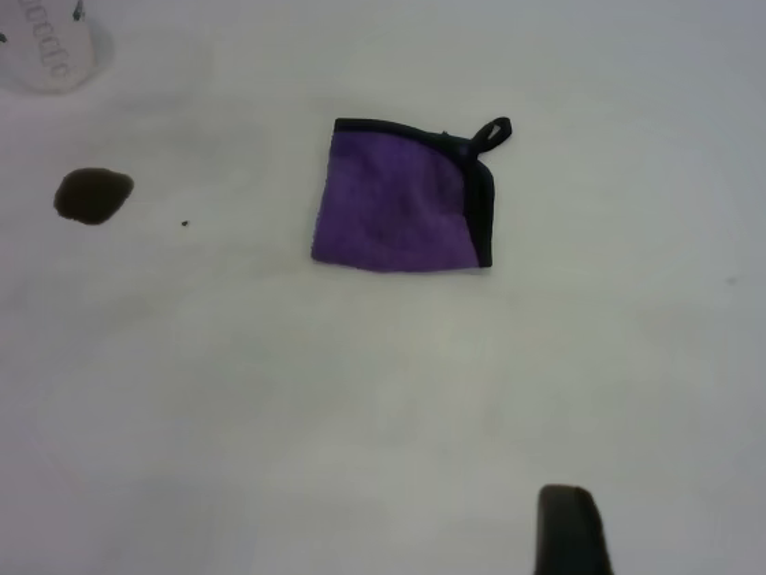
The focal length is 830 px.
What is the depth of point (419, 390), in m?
0.51
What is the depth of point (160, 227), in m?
0.57
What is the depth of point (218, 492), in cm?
47.6
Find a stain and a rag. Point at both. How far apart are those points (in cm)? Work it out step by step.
Stain: pixel (92, 196), depth ≈ 58.0 cm
Rag: pixel (405, 199), depth ≈ 57.2 cm
Gap in the image plane ≈ 21.7 cm
Depth gap = 58.0 - 57.2 = 0.8 cm
Total distance = √(gap in the image plane² + depth gap²) = √(21.7² + 0.8²) = 21.7 cm
